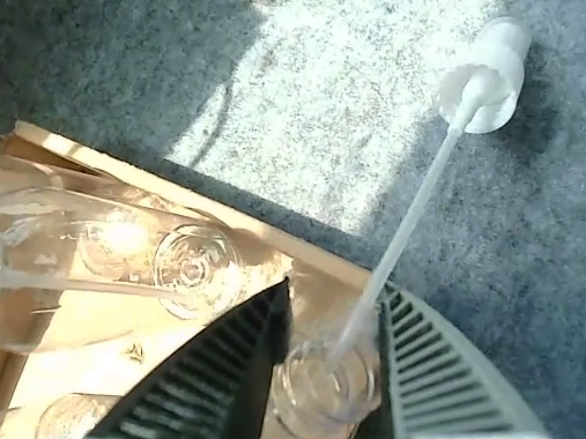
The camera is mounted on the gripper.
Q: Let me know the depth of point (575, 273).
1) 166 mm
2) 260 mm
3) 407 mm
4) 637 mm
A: 1
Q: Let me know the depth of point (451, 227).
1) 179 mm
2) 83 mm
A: 1
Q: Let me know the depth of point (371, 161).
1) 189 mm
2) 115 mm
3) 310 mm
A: 1
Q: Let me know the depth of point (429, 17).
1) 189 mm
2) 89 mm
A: 1
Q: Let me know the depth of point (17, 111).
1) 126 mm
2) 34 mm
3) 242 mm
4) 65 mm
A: 3
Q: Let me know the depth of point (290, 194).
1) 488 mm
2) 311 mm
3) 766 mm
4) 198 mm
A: 4
